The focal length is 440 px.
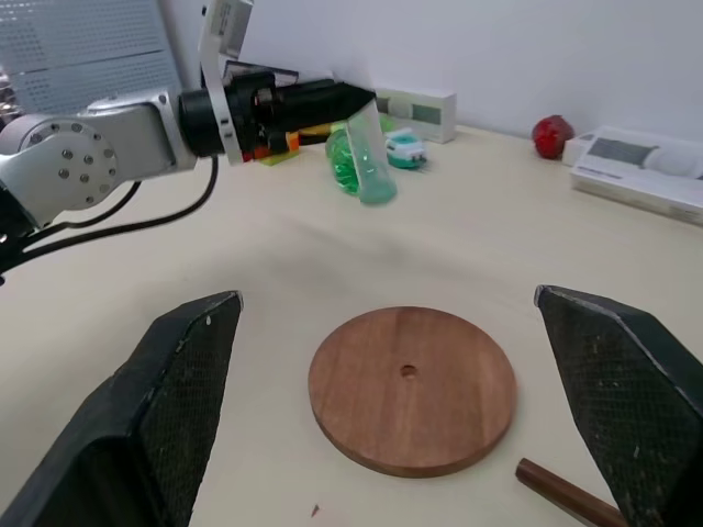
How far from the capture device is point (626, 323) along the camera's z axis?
0.234 ft

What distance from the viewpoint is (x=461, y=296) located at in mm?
389

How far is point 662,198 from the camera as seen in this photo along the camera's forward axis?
0.478 m

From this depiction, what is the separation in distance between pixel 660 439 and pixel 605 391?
1.3 centimetres

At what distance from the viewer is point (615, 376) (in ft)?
0.237

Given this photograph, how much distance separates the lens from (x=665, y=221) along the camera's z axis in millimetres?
484

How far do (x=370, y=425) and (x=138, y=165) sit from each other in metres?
0.230

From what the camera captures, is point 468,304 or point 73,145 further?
point 468,304

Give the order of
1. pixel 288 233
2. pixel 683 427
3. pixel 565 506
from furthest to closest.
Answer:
pixel 288 233
pixel 565 506
pixel 683 427

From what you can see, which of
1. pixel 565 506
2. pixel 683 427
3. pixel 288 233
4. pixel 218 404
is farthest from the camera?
pixel 288 233

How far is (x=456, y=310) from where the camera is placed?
0.375 metres

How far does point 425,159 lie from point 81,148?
0.476 meters

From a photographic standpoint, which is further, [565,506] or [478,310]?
[478,310]

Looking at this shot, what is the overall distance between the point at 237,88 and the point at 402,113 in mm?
509

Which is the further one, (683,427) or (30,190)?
(30,190)

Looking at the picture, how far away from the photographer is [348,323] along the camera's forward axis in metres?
0.351

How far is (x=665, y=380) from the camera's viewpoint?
62 mm

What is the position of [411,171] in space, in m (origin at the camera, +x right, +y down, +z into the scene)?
(0.097, -0.135, 0.634)

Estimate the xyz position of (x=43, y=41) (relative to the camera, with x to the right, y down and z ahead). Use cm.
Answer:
(-74.7, -55.2, 105.7)

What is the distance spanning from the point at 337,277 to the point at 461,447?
21.0 centimetres

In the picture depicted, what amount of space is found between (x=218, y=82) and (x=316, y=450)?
244 mm

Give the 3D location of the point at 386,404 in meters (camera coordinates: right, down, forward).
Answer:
(0.027, 0.092, 0.283)

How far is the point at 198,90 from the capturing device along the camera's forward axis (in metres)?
0.295
